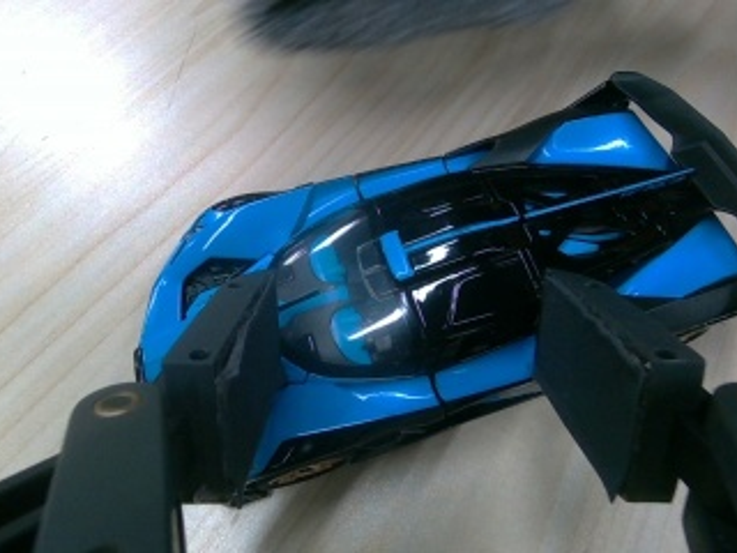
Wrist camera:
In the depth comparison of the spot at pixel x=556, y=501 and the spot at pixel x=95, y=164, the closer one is the spot at pixel x=556, y=501.
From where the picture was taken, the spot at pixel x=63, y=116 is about 0.172 metres away.
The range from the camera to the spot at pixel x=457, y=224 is 0.111 metres.
